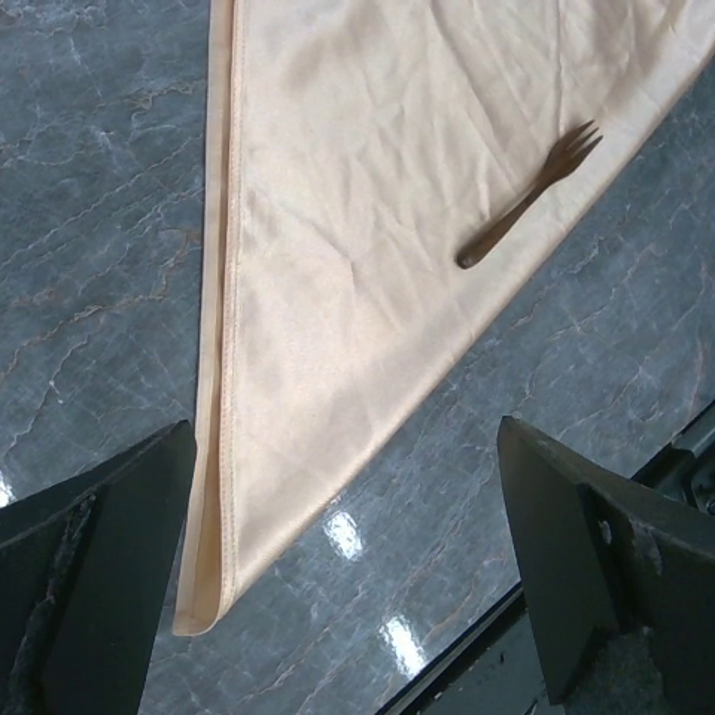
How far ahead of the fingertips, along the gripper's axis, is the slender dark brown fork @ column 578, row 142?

320 mm

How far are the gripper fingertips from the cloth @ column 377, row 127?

265 mm

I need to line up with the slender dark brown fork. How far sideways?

172 mm to the right

